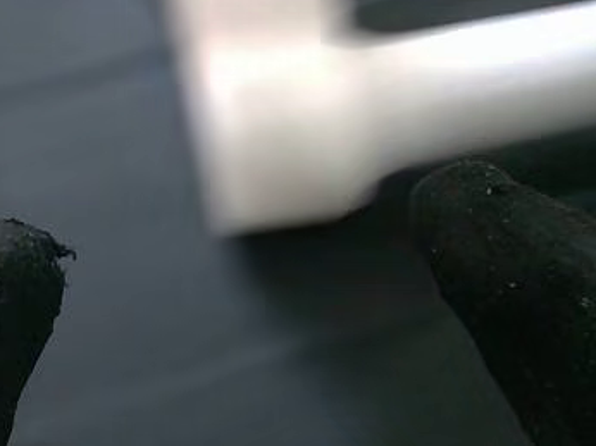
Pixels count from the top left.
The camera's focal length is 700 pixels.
### Between the surface at (557, 328) and the surface at (514, 302), what's the distance (inches)?
0.3 inches

### Depth check: which is nearer the camera, the surface at (514, 302) or the surface at (119, 16)?
A: the surface at (514, 302)
B: the surface at (119, 16)
A: the surface at (514, 302)

### Give me the direct distance from the surface at (119, 16) to the surface at (464, 100).
A: 16.5 inches
B: 9.5 inches
C: 49.8 inches
D: 28.7 inches
B: 9.5 inches

